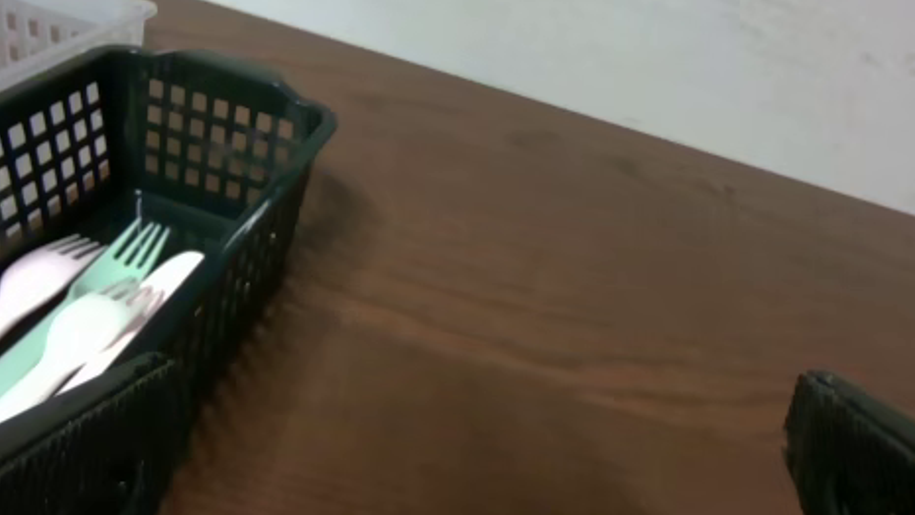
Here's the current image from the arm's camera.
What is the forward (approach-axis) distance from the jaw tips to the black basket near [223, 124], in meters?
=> 0.244
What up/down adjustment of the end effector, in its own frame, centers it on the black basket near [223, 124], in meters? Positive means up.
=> -0.041
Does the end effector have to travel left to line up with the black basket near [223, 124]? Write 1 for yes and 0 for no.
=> 1
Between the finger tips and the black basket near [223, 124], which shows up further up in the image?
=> the black basket near [223, 124]
